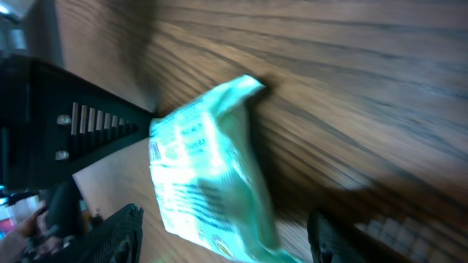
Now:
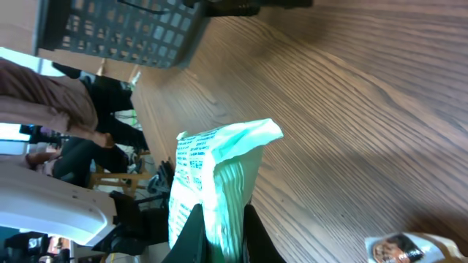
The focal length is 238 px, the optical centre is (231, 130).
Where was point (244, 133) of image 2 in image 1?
moved
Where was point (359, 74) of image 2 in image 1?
[207, 49]
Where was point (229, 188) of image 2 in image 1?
moved
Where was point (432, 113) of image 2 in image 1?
[360, 109]
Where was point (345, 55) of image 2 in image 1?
[179, 17]
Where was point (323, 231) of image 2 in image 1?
out of view
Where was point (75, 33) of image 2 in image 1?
out of view
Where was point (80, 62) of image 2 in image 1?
out of view
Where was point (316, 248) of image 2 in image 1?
out of view
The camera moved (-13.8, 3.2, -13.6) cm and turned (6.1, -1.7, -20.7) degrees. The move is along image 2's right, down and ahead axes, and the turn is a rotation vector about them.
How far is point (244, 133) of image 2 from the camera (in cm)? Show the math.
Same point in image 1: it moved, so can't triangulate
Depth by eye ≈ 9.1 cm
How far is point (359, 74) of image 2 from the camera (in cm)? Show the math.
Same point in image 1: (207, 49)
Lens distortion: small
Corrected for the turn = (207, 49) rotated by (-6.1, 1.7, 20.7) degrees = (239, 74)
Parallax in x = 239 - 359 = -120 px
Pixels from centre = 239 - 231 = 8 px
Depth = (focal length × move right - pixels from centre × move ahead) / parallax = (238 × (-13.8) - 8 × (-13.6)) / (-120) = (-3284.4 - (-108.8)) / (-120) = -3175.6 / (-120) = 26.5 cm
